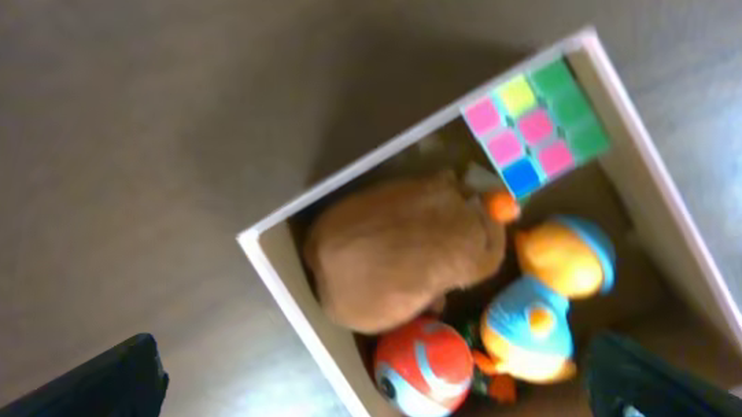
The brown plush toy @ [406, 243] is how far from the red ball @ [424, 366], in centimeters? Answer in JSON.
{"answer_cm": 7.1}
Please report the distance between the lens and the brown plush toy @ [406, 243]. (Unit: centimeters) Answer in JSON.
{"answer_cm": 23.4}
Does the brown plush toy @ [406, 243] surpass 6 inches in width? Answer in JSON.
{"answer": false}
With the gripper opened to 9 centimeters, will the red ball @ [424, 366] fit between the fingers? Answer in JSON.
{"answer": true}
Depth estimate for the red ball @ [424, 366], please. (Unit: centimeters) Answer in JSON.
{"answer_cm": 24.5}
